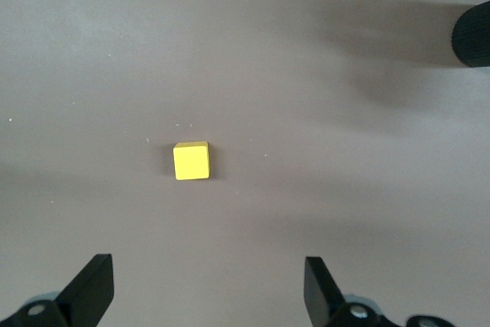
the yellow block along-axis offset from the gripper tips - 13 inches
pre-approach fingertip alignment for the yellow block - 2 inches left, then 0 inches up
